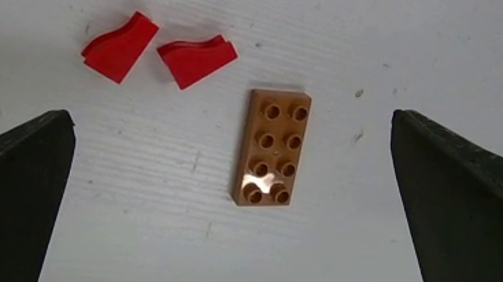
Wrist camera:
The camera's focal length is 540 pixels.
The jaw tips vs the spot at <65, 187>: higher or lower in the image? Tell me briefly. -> In the image, the jaw tips appear higher than the spot at <65, 187>.
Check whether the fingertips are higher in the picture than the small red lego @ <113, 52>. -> No.
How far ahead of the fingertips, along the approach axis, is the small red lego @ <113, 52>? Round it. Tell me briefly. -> Something like 3 inches.
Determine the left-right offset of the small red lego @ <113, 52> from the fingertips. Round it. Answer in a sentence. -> That's 2 inches left.
